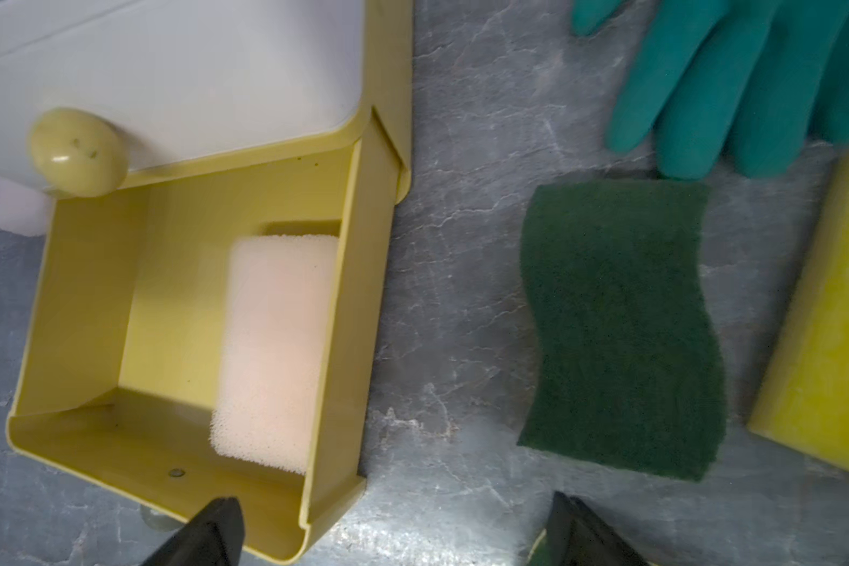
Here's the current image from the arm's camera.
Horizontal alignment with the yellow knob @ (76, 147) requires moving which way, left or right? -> left
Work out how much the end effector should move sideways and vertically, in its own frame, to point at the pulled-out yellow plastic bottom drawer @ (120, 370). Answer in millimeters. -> left by 194 mm and down by 60 mm
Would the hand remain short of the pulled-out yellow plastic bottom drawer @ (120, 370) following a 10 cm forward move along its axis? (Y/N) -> Y
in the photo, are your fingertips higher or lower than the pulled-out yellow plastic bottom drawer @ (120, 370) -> lower
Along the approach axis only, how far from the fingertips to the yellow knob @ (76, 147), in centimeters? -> about 7.2 cm
